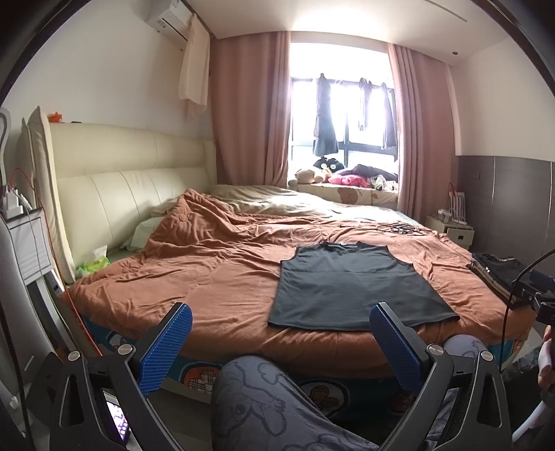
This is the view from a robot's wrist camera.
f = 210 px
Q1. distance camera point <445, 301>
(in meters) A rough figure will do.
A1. 0.5 metres or so.

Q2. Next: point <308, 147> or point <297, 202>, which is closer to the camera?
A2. The nearer one is point <297, 202>.

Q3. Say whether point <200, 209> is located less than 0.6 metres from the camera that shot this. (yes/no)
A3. No.

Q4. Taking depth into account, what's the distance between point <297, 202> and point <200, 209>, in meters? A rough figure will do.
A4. They're about 0.7 metres apart.

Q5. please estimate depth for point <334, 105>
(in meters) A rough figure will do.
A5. It's 2.0 metres away.

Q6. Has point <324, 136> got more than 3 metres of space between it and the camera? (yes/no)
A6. No.

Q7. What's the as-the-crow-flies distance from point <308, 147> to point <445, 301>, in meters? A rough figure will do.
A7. It comes to 2.2 metres.

